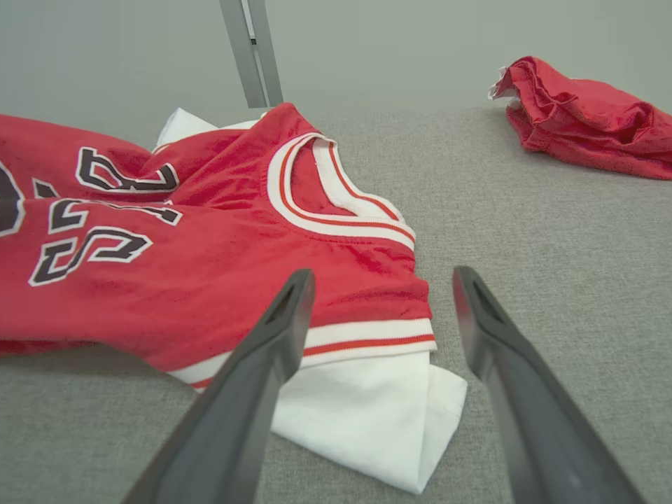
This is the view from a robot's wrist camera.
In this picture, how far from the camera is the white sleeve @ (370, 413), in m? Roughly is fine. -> The distance from the camera to the white sleeve @ (370, 413) is 0.15m.
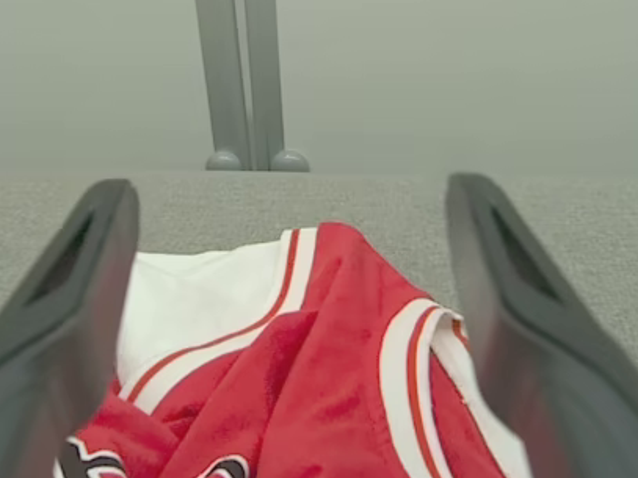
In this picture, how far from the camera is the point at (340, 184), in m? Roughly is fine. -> The distance from the camera to the point at (340, 184) is 0.47m.
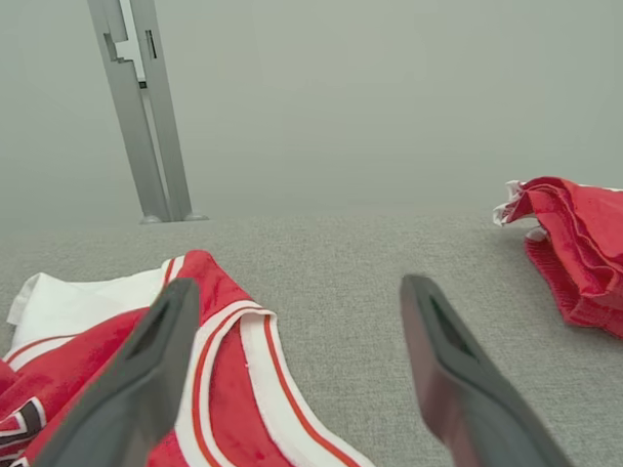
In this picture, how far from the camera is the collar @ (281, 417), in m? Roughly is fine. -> The distance from the camera to the collar @ (281, 417) is 0.24m.
